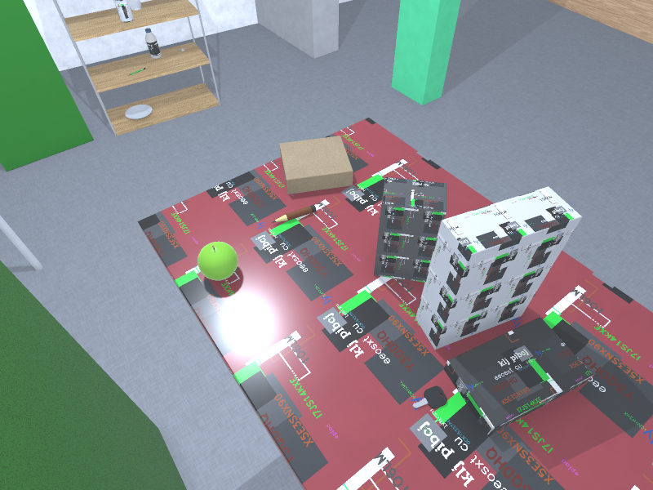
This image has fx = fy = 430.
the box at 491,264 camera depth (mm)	509
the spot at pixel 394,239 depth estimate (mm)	658
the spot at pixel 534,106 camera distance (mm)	2547
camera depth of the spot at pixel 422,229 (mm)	631
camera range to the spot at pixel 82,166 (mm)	2251
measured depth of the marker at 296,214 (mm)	818
